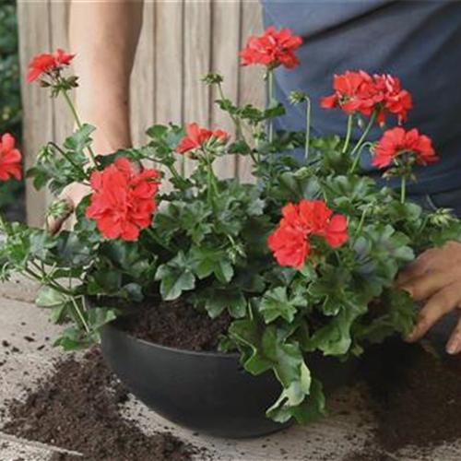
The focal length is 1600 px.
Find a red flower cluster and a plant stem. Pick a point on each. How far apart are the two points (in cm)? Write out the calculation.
Red flower cluster: pixel (369, 95), depth: about 199.3 cm
Plant stem: pixel (77, 123), depth: about 203.5 cm
Offset in the image plane: about 36.8 cm
Depth offset = 203.5 - 199.3 = 4.2 cm
Total distance = sqrt(offset in the image plane^2 + depth offset^2) = sqrt(36.8^2 + 4.2^2) = 37.0 cm
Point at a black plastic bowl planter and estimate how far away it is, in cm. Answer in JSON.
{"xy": [203, 384], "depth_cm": 188.2}
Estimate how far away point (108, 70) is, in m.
2.474
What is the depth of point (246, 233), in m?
1.927
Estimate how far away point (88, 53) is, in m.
2.499
